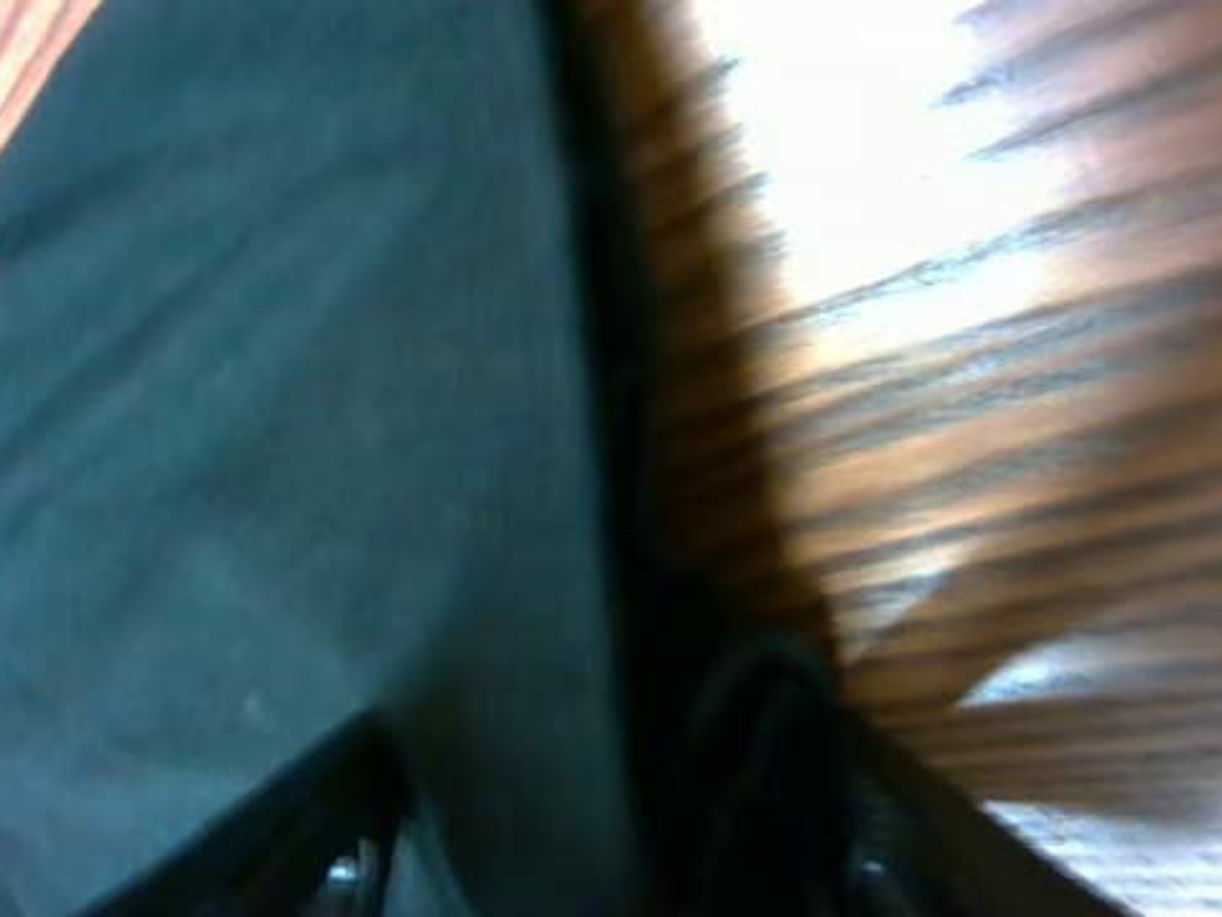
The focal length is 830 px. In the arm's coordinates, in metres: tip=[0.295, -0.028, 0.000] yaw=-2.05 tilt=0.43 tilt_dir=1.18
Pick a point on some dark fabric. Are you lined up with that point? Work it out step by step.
Dark fabric: at (204, 510)
Spot straight below the gripper: (607, 758)
Error right in the picture ≈ -0.064 m
Error up in the picture ≈ 0.015 m
Picture right, in the arm's axes = (cos(yaw), sin(yaw)) = (cos(-2.05), sin(-2.05)) = (-0.461, -0.887)
Picture up, in the arm's axes = (-sin(yaw), cos(yaw)) = (0.887, -0.461)
Move = error right × picture right + error up × picture up = -0.064 × (-0.461, -0.887) + 0.015 × (0.887, -0.461) = (0.043, 0.050) m
New position = tip + move = (0.295, -0.028) + (0.043, 0.050) = (0.338, 0.022) m
Distance to move = √(0.043² + 0.050²) = 0.066 m
Lined up (within 0.02 m)? 0.066 ≥ 0.02, so no
